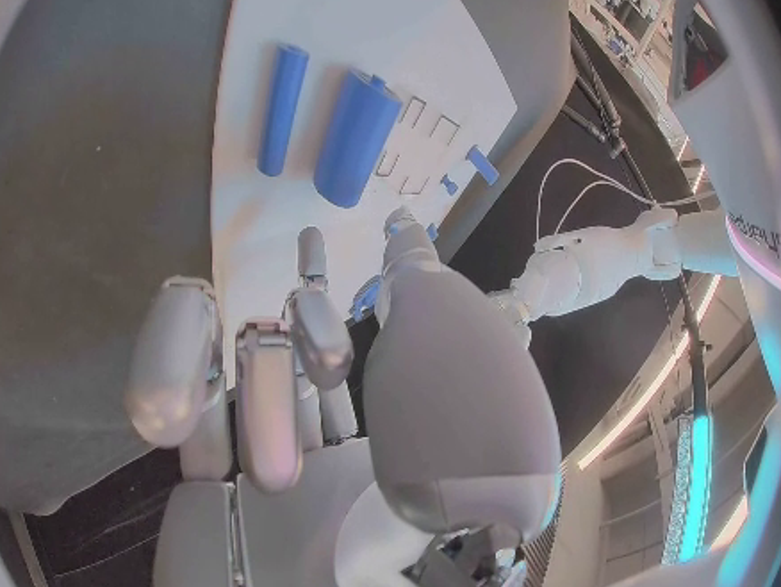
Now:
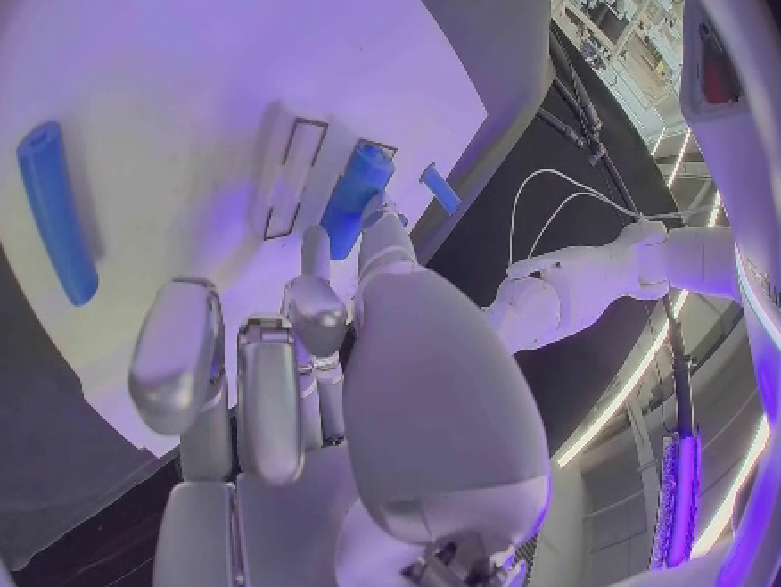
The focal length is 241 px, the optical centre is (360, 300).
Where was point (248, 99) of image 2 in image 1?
[387, 77]
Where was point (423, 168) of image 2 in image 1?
[468, 148]
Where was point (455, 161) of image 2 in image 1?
[492, 146]
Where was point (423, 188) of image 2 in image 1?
[468, 164]
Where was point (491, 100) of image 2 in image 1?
[520, 95]
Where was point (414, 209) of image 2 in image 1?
[458, 183]
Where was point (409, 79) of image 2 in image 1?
[466, 78]
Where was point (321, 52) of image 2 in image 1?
[425, 57]
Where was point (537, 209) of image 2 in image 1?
[562, 199]
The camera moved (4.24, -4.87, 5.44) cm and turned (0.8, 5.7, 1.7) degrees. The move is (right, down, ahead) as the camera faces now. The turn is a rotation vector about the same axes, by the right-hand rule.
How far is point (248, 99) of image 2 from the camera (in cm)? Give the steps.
In image 1: (387, 77)
Lens distortion: too large to triangulate
Depth ~ 7.2 cm
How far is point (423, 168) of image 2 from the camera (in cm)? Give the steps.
In image 1: (468, 148)
Lens distortion: too large to triangulate
Depth ~ 22.1 cm
